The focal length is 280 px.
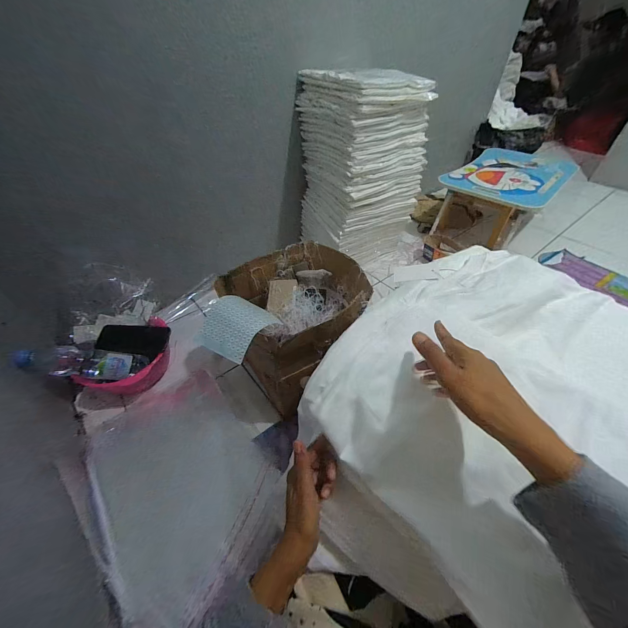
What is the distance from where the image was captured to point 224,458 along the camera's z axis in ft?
2.03

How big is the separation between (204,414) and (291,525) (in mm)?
441

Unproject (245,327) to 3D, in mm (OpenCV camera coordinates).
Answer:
(-128, 26, 525)

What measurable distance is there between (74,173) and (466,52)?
1884 mm

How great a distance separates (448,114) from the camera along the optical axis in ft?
5.31

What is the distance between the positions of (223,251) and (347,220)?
483mm

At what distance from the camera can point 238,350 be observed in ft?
1.66

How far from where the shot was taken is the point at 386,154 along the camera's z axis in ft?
3.02

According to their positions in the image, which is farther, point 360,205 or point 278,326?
point 360,205

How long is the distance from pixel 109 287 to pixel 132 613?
711mm

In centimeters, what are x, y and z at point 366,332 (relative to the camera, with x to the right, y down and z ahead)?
(8.2, 2.9, 44.2)

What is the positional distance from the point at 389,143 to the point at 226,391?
0.90 m

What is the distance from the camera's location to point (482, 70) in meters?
1.52

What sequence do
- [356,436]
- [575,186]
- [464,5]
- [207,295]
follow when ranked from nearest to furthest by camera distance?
[356,436]
[207,295]
[464,5]
[575,186]

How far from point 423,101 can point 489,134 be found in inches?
46.06

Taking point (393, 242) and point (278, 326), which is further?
point (393, 242)

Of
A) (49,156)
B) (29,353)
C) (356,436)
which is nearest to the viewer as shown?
(356,436)

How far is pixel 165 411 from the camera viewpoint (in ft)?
2.33

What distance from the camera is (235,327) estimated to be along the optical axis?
0.53 metres

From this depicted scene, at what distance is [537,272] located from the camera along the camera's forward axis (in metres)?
0.47

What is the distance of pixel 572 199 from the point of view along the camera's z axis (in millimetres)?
1646

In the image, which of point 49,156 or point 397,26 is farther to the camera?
point 397,26

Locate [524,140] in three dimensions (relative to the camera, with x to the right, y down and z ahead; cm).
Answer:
(125.5, -103.6, 167.5)
